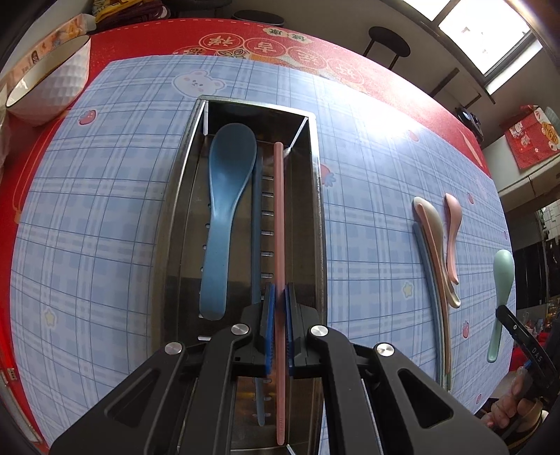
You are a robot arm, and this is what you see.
Which of pixel (169, 111) and pixel (323, 114) is at the greater distance from the camera? Reply in plain English.
Answer:
Of pixel (169, 111) and pixel (323, 114), the more remote from the camera is pixel (323, 114).
Of the two, pixel (231, 137) and pixel (432, 211), which one is farther back? Reply in plain English.
Answer:
Comparing pixel (432, 211) and pixel (231, 137), the more distant object is pixel (432, 211).
How far back from the lens is pixel (452, 241)? [cm] Reply in plain English.
Answer:
Pixel (452, 241) is at a depth of 22.1 cm.
Quick one: depth of pixel (328, 135)? [cm] Reply in plain English.
Answer:
From the viewpoint of this photo, pixel (328, 135) is 21.4 cm away.
the depth at pixel (124, 95)? [cm] Reply in plain English.
Answer:
Relative to the camera, pixel (124, 95) sits at a depth of 16.3 cm.
